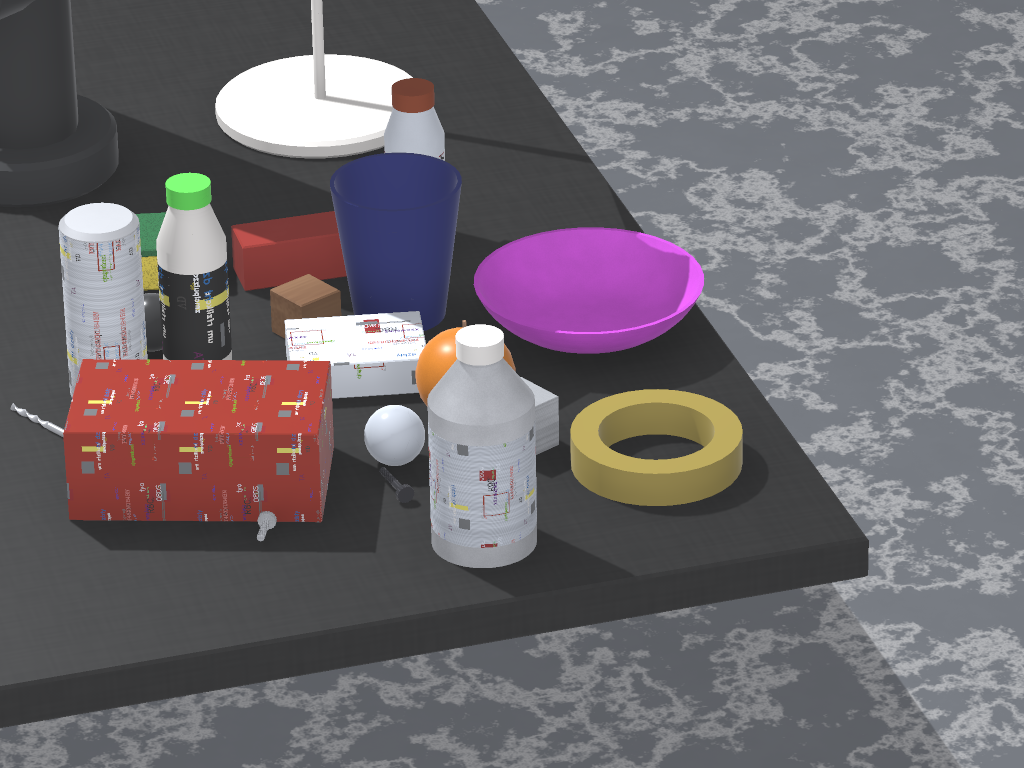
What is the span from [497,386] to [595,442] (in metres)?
0.15

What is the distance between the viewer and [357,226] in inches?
127.95

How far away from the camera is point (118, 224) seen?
10.338ft

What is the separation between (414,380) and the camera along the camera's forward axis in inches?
126.58

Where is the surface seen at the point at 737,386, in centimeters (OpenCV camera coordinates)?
(15.2, 0.2, 322.1)

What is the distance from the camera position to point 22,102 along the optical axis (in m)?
3.46

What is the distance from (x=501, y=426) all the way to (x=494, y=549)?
0.288 feet

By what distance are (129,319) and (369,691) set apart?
41.54 inches

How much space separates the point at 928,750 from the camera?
4078 millimetres

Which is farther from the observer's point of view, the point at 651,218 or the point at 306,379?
the point at 651,218

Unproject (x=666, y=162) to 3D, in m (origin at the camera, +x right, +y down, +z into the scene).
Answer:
(0.164, -0.235, 5.077)

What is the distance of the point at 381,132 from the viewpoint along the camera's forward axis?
11.626 ft

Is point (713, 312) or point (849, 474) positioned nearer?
point (849, 474)

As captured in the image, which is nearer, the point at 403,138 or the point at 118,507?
the point at 118,507

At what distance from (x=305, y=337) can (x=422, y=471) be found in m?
0.16

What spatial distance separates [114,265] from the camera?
3.15 meters

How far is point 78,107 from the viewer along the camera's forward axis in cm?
353.9
